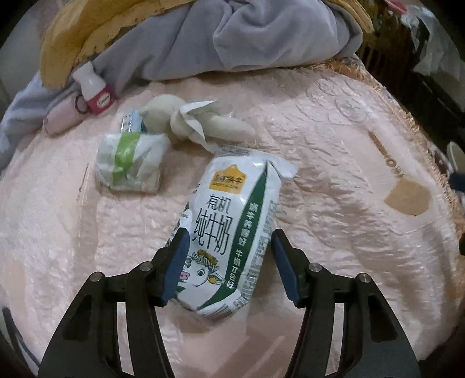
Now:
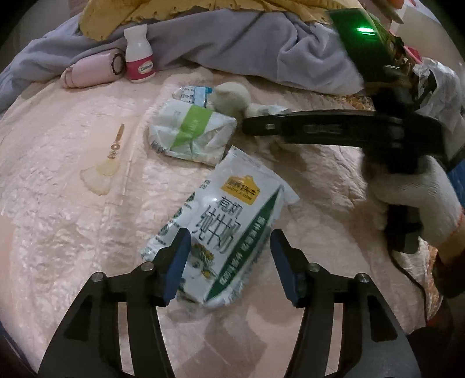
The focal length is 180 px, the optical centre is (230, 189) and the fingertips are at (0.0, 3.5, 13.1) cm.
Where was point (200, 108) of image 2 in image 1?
[133, 135]
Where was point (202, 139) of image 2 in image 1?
[133, 169]
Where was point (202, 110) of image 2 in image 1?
[134, 136]
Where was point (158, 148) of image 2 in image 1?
[105, 185]
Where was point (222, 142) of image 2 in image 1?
[152, 166]
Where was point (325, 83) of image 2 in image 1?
[283, 53]
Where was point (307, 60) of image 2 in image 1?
[246, 33]
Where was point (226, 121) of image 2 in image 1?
[152, 142]
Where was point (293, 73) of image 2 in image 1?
[239, 54]
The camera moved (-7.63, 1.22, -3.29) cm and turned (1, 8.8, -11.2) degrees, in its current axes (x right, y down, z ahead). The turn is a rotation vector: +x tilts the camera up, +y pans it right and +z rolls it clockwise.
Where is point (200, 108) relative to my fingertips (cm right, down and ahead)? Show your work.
In image 1: (133, 135)
Lens distortion: too large to triangulate
Depth by eye ≈ 16.5 cm
Right of the camera ≈ -3.0 cm
Down from the camera ≈ -8.0 cm
Offset = (right, down, depth) − fingertips = (-3.0, -8.0, 16.5) − (0.0, 3.5, 13.1) = (-3.0, -11.5, 3.4) cm
Between the fingers? no
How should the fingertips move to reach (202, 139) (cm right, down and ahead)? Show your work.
In image 1: (133, 169)
Lens distortion: too large to triangulate
Depth by eye ≈ 16.3 cm
Right of the camera = (x − centre x) × depth ÷ focal length = (202 − 230) × 16.3 ÷ 180 = -2.5 cm
Down from the camera = (y − centre y) × depth ÷ focal length = (139 − 189) × 16.3 ÷ 180 = -4.5 cm
Offset = (right, down, depth) − fingertips = (-2.5, -4.5, 16.3) − (0.0, 3.5, 13.1) = (-2.5, -8.0, 3.2) cm
Between the fingers? no
